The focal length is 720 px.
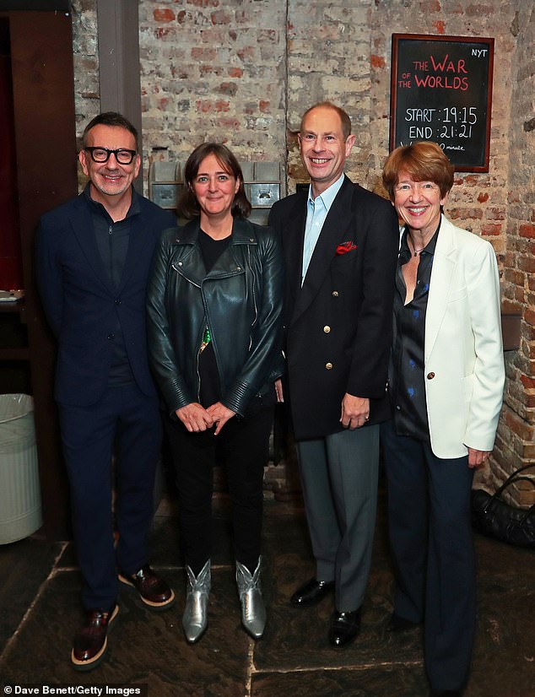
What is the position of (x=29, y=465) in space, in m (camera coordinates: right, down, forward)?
(-1.13, 0.55, 3.43)

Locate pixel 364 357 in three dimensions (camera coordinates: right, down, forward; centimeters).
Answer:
(33, 3, 245)

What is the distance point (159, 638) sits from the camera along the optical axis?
9.05 feet

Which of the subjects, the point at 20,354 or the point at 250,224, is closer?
the point at 250,224

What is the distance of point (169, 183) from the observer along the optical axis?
12.2 feet

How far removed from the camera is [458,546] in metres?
2.34

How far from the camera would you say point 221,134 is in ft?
12.6

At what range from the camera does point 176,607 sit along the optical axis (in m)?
2.97

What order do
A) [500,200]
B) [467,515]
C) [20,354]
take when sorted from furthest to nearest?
[500,200] > [20,354] > [467,515]

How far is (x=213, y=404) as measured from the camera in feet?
8.30

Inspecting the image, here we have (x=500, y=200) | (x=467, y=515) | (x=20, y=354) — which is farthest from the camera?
(x=500, y=200)

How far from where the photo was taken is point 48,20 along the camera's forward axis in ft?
10.0

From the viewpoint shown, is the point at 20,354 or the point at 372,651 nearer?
the point at 372,651

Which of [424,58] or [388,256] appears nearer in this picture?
[388,256]

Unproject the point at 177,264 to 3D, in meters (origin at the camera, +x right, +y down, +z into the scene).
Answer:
(-0.31, -0.29, 2.52)

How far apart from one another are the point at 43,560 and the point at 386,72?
9.94 ft

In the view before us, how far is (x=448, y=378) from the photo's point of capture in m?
2.29

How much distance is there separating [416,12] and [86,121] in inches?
74.7

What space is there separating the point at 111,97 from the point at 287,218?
3.52 ft

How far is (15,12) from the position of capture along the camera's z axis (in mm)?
3045

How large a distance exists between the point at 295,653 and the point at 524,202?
8.29 feet

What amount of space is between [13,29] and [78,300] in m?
1.31

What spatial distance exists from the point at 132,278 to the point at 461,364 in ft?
3.89
